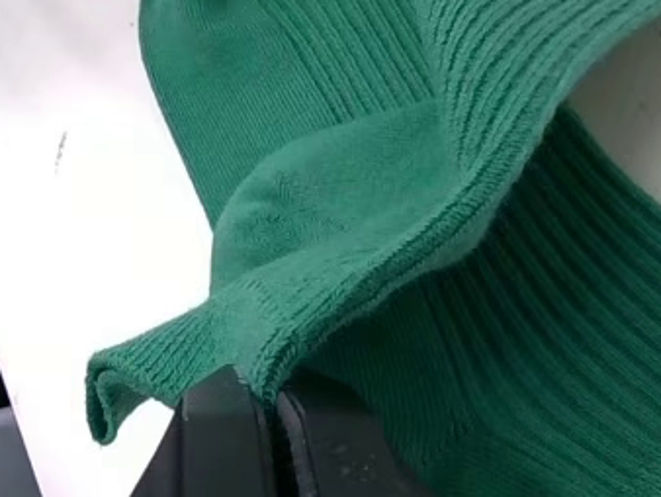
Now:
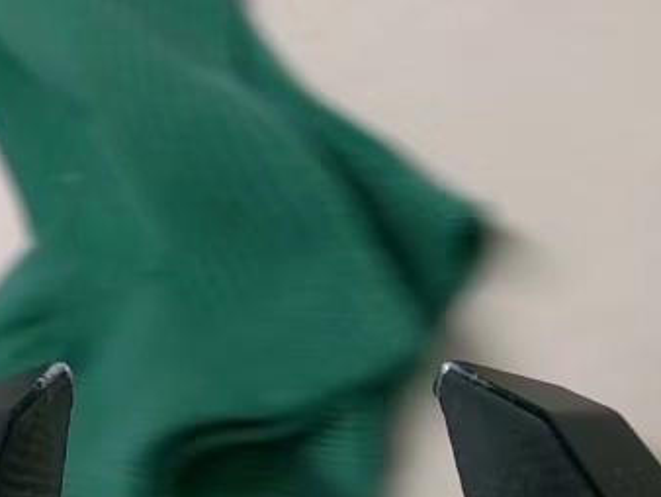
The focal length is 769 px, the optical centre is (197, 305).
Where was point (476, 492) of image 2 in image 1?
on the gripper
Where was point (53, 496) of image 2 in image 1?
on the gripper
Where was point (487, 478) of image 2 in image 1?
on the gripper
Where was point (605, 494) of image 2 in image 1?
on the gripper
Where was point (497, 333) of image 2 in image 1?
out of view
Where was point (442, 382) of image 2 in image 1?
on the gripper
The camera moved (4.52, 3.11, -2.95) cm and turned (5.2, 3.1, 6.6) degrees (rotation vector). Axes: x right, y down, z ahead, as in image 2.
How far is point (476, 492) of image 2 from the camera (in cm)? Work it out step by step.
In image 1: it moves with the camera, so can't triangulate
Depth by eye: about 9.7 cm
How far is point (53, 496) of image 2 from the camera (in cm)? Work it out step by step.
In image 1: it moves with the camera, so can't triangulate
Depth by eye: about 9.6 cm
